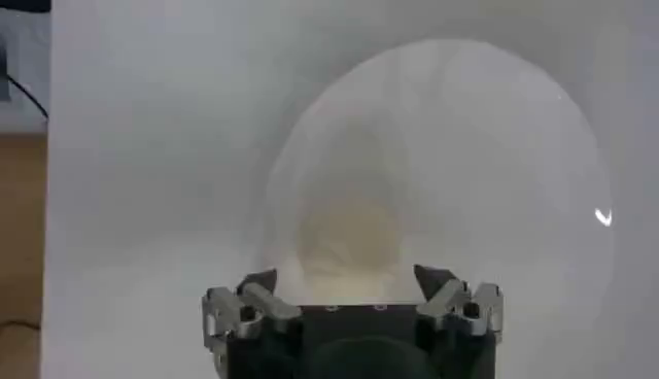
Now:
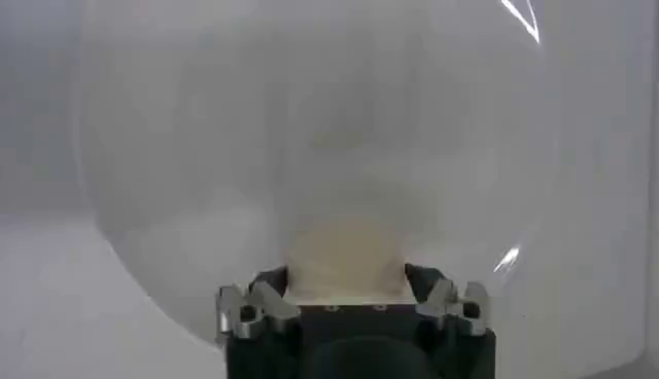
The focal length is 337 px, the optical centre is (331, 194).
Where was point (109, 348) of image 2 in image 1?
out of view
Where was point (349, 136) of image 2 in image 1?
[444, 246]
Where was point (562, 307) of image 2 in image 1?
out of view
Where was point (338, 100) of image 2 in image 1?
[440, 218]
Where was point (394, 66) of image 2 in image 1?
[486, 195]
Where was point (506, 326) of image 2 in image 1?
out of view
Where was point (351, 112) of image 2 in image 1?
[448, 228]
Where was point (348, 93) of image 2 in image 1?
[448, 213]
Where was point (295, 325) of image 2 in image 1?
on the gripper
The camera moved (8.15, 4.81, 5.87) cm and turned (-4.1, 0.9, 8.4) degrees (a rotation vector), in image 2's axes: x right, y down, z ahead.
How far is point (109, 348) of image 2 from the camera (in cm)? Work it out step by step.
Same point in image 1: out of view, so can't triangulate
Depth ≈ 20.0 cm
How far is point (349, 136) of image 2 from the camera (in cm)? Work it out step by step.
Same point in image 1: (444, 246)
Lens distortion: small
With the camera's turn undone = (444, 246) rotated by (4.1, -0.9, -8.4) degrees = (442, 205)
Shift in x = 442 − 349 = 93 px
Pixels from centre = 442 − 331 = 111 px
Depth = (focal length × move right − pixels from centre × move ahead) / shift = (337 × 8.15 − 111 × 5.87) / 93 = (2746.55 − 651.57) / 93 = 2094.98 / 93 = 22.5 cm
